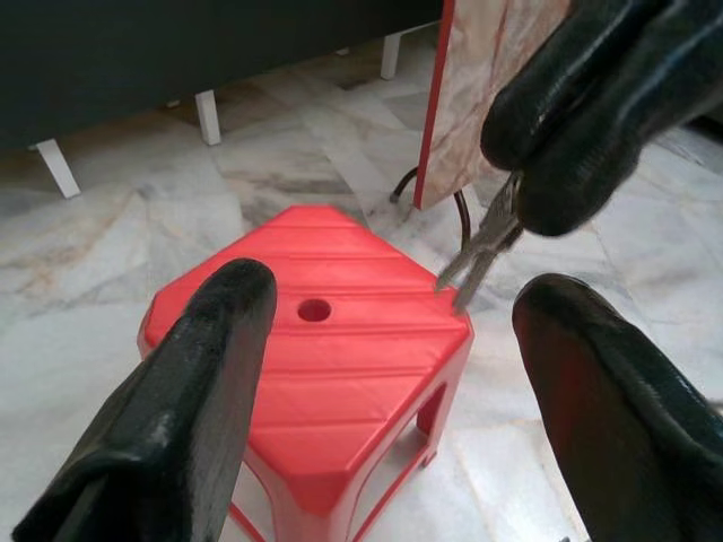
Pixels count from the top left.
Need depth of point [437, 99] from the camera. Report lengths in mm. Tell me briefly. From where the picture was taken, point [437, 99] is about 731 mm away.
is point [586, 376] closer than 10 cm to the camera yes
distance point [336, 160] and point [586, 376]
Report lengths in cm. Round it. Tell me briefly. As the crow flies, point [336, 160] to point [586, 376] is 129 cm.
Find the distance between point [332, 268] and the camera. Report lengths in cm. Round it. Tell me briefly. The camera is separated from point [332, 268] by 52 cm.
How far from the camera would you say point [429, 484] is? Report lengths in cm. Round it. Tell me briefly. Point [429, 484] appears at a camera distance of 78 cm.
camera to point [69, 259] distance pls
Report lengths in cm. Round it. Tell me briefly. The z-distance from the camera to point [69, 259] is 98 cm.
